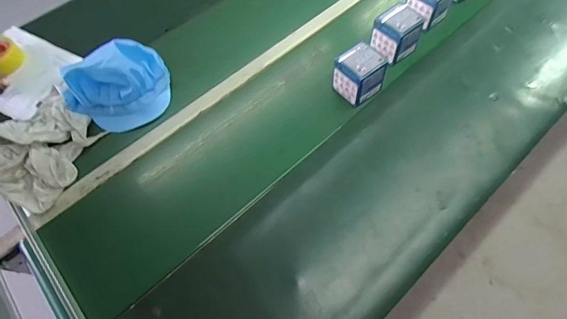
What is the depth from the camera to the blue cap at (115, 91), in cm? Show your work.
Opposite edges: (62, 92), (171, 92)
Physical size parallel to the image plane ~ 26.2 cm
Size in the image = 171 - 62 = 109 px
Focal length ~ 350 px
Distance = focal length * physical size / size in the image = 350 * 26.2 / 109 = 84.1 cm
